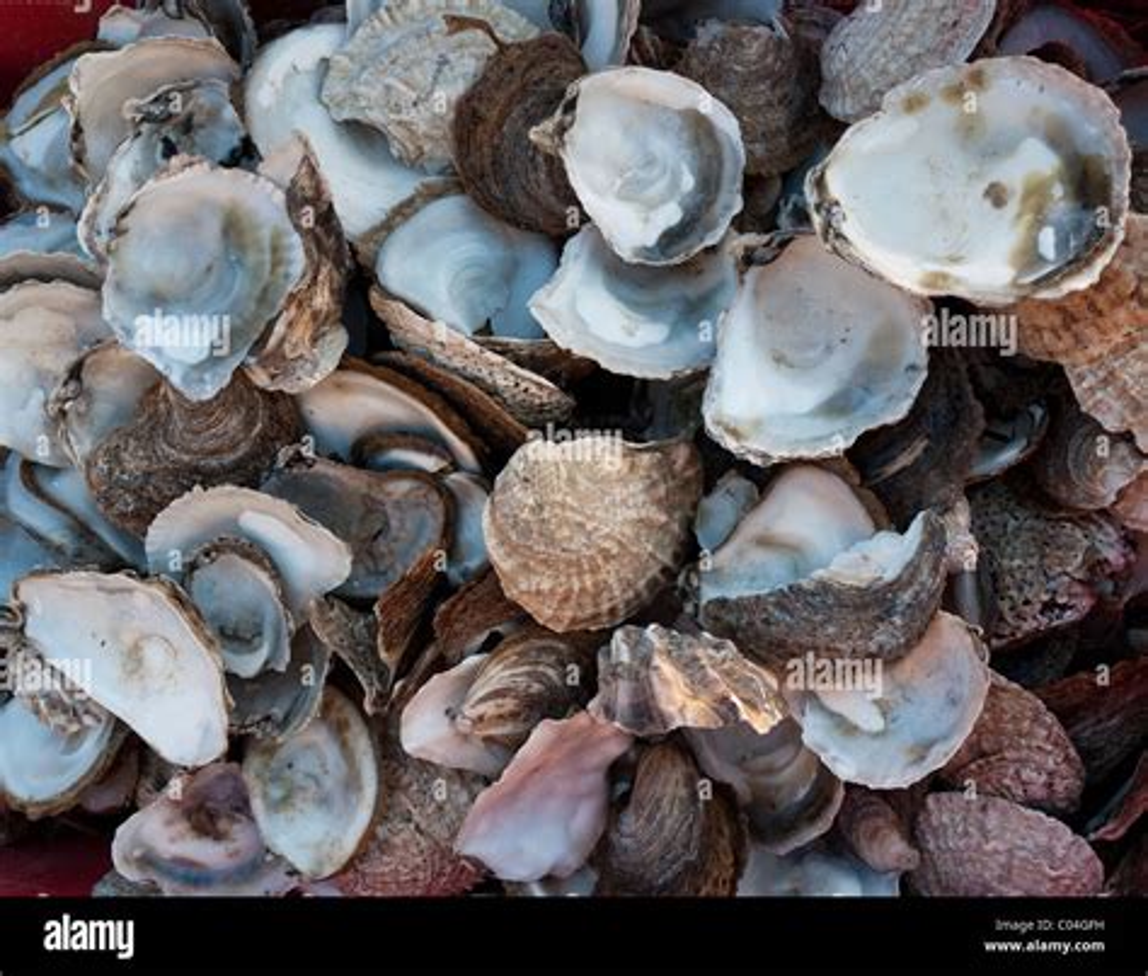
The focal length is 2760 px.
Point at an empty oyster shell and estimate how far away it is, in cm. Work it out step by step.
Location: (986, 187)
Endpoints: (810, 202), (1127, 168)
Span in pixels = √((1127 − 810)² + (202 − 168)²) = 319 px
True span ≈ 10.1 cm
Depth = focal length × true span / span in pixels = 2760 × 10.1 / 319 = 87.4 cm
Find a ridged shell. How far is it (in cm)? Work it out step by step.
Location: (592, 526)
Endpoints: (500, 577), (698, 468)
Span in pixels = √((698 − 500)² + (577 − 468)²) = 226 px
True span ≈ 7.4 cm
Depth = focal length × true span / span in pixels = 2760 × 7.4 / 226 = 90.4 cm
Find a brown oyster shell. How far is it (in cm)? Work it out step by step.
Location: (839, 611)
Endpoints: (715, 633), (943, 587)
Span in pixels = √((943 − 715)² + (633 − 587)²) = 233 px
True span ≈ 7.4 cm
Depth = focal length × true span / span in pixels = 2760 × 7.4 / 233 = 87.7 cm
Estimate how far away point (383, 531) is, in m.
0.950
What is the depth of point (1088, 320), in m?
0.891
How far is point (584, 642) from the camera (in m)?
0.936
